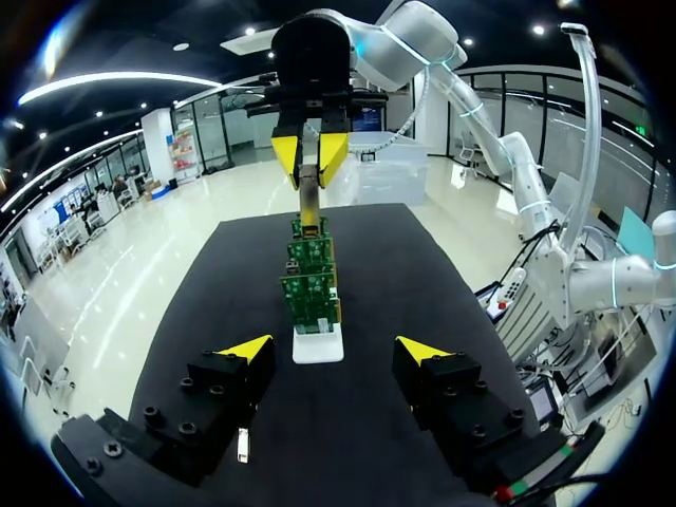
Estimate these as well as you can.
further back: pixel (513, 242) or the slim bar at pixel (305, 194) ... pixel (513, 242)
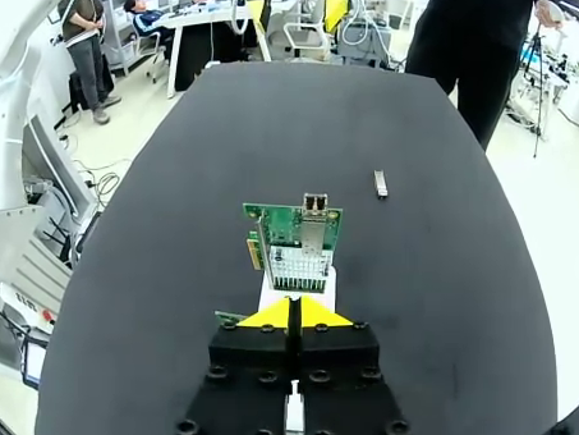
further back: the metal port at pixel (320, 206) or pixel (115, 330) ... pixel (115, 330)
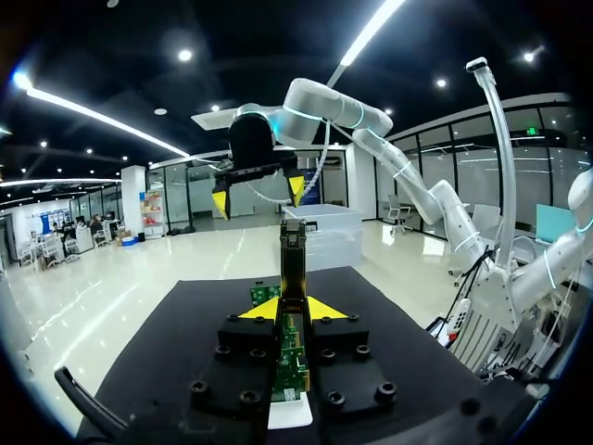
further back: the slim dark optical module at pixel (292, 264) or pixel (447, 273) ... pixel (447, 273)
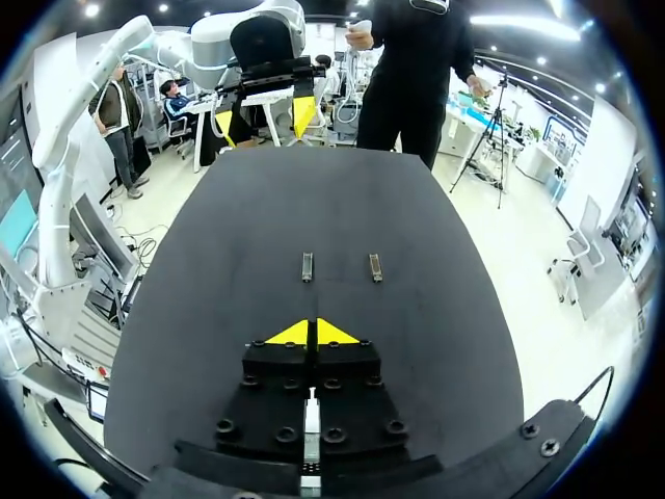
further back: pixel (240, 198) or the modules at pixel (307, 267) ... pixel (240, 198)
